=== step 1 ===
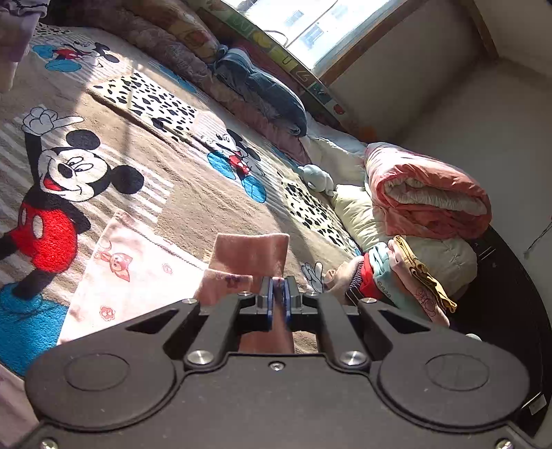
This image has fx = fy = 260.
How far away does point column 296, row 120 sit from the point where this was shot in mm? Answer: Point column 296, row 120 sits 1182 millimeters from the camera.
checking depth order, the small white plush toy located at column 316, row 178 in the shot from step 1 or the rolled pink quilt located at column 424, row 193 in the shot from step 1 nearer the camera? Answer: Weighing the small white plush toy located at column 316, row 178 in the shot from step 1 against the rolled pink quilt located at column 424, row 193 in the shot from step 1 for camera distance, the nearer is the rolled pink quilt.
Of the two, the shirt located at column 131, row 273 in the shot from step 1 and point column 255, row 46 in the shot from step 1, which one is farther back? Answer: Seen from the camera, of the shirt located at column 131, row 273 in the shot from step 1 and point column 255, row 46 in the shot from step 1 the further one is point column 255, row 46 in the shot from step 1.
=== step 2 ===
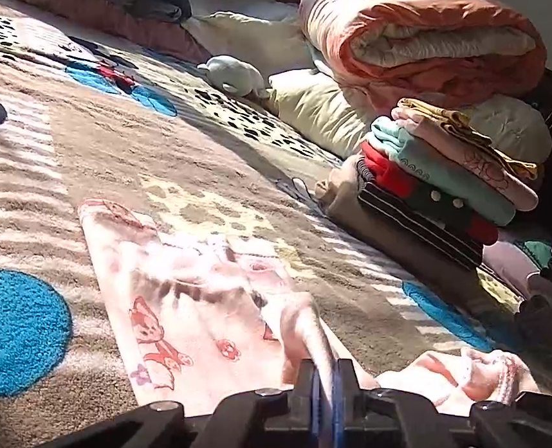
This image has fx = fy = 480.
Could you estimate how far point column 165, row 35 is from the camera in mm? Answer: The z-distance from the camera to point column 165, row 35 is 1205 millimeters.
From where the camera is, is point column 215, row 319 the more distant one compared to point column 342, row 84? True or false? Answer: false
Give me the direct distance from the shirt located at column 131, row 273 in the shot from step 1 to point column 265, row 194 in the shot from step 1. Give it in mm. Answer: The direct distance between the shirt located at column 131, row 273 in the shot from step 1 and point column 265, row 194 in the shot from step 1 works out to 465 millimeters.
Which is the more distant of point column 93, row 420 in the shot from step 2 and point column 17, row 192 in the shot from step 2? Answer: Measured from the camera, the farther of point column 93, row 420 in the shot from step 2 and point column 17, row 192 in the shot from step 2 is point column 17, row 192 in the shot from step 2.
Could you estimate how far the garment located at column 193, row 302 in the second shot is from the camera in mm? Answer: The camera is separated from the garment located at column 193, row 302 in the second shot by 265 millimeters.
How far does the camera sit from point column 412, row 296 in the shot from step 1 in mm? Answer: Point column 412, row 296 in the shot from step 1 has a depth from the camera of 443 millimeters.
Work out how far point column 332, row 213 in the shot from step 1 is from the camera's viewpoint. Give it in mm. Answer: Seen from the camera, point column 332, row 213 in the shot from step 1 lies at a depth of 1041 millimeters.
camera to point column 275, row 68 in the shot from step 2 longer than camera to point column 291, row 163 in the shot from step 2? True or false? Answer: true
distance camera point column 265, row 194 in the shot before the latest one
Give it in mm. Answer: Point column 265, row 194 in the shot before the latest one lies at roughly 669 millimeters from the camera.
